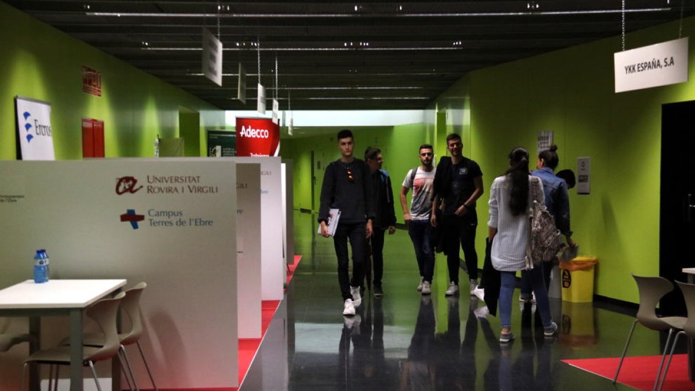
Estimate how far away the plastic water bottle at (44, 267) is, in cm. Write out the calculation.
Opposite edges: (43, 249), (43, 282)
Physical size: about 19.1 cm
Apparent size = 282 - 249 = 33 px
Focal length: about 780 px
Distance from the camera = focal length * physical size / apparent size = 780 * 19.1 / 33 = 451.5 cm
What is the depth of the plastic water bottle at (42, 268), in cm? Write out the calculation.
Opposite edges: (41, 248), (41, 283)
Physical size: about 19.6 cm
Apparent size = 283 - 248 = 35 px
Distance from the camera = focal length * physical size / apparent size = 780 * 19.6 / 35 = 436.8 cm
